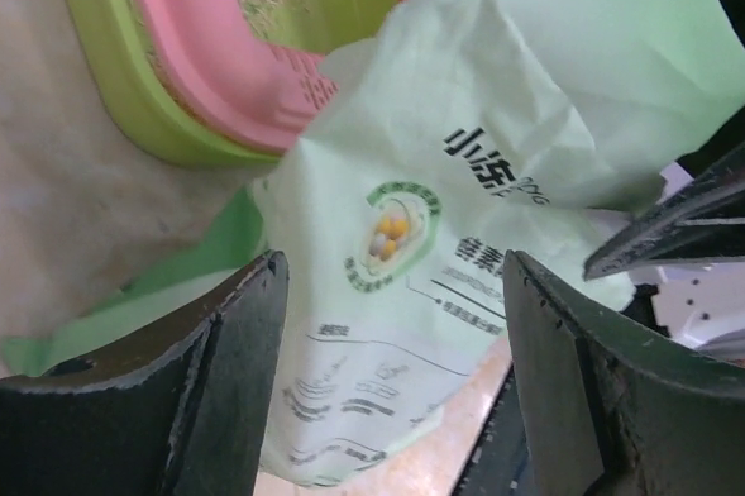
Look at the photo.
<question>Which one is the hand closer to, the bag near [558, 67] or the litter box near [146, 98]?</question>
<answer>The bag is nearest.</answer>
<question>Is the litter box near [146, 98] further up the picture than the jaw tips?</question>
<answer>Yes.</answer>
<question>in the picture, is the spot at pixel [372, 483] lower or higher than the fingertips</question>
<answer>The spot at pixel [372, 483] is lower in the picture.</answer>
